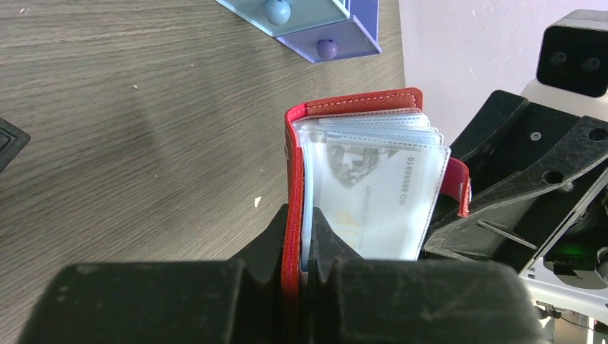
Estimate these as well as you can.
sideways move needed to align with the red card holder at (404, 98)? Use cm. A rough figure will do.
right 5 centimetres

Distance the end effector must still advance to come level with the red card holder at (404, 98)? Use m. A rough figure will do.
about 0.04 metres

